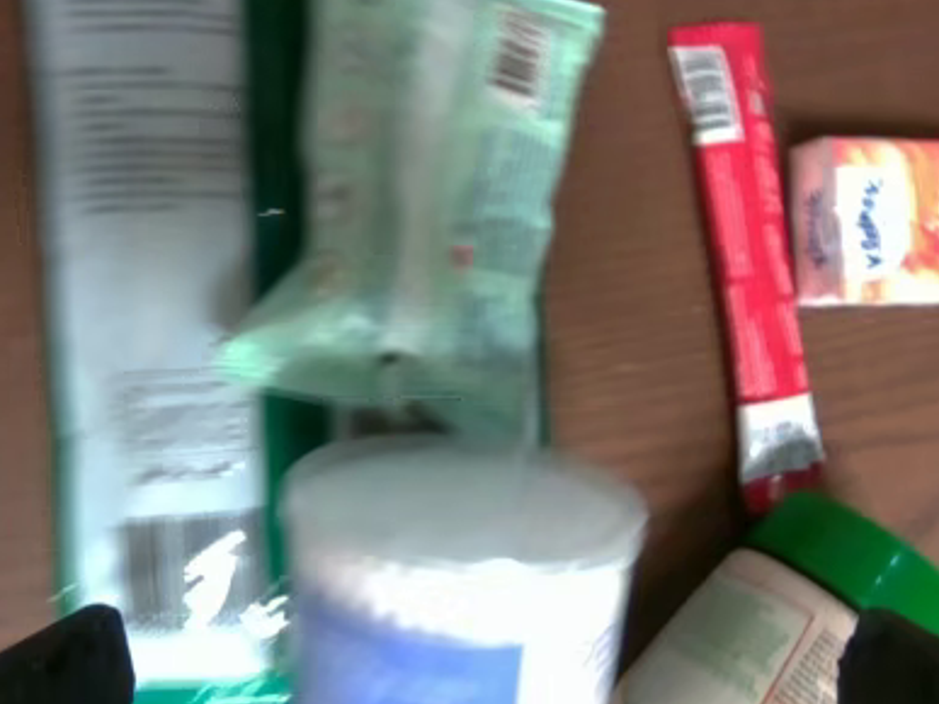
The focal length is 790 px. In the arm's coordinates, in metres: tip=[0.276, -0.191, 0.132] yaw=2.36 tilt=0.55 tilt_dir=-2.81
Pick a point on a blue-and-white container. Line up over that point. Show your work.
Blue-and-white container: pixel (464, 544)
Spot straight below the gripper: (396, 558)
Gap right in the image ≈ 0.013 m
Gap up in the image ≈ 0.003 m
Image right, in the arm's axes = (cos(yaw), sin(yaw)) = (cos(2.36), sin(2.36)) = (-0.710, 0.704)
Image up, in the arm's axes = (-sin(yaw), cos(yaw)) = (-0.704, -0.710)
Move = gap right × image right + gap up × image up = 0.013 × (-0.710, 0.704) + 0.003 × (-0.704, -0.710) = (-0.011, 0.007) m
Goal = tip + move = (0.276, -0.191) + (-0.011, 0.007) = (0.265, -0.184) m
Distance to move = √((-0.011)² + 0.007²) = 0.013 m
Lined up to begin with (within 0.02 m)? 0.013 < 0.02, so yes
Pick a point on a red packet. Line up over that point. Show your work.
Red packet: pixel (719, 52)
Spot straight below the gripper: (396, 558)
Gap right in the image ≈ 0.115 m
Gap up in the image ≈ 0.142 m
Image right, in the arm's axes = (cos(yaw), sin(yaw)) = (cos(2.36), sin(2.36)) = (-0.710, 0.704)
Image up, in the arm's axes = (-sin(yaw), cos(yaw)) = (-0.704, -0.710)
Move = gap right × image right + gap up × image up = 0.115 × (-0.710, 0.704) + 0.142 × (-0.704, -0.710) = (-0.182, -0.020) m
Goal = tip + move = (0.276, -0.191) + (-0.182, -0.020) = (0.094, -0.211) m
Distance to move = √((-0.182)² + (-0.020)²) = 0.183 m
Lined up to begin with (within 0.02 m)? 0.183 ≥ 0.02, so no
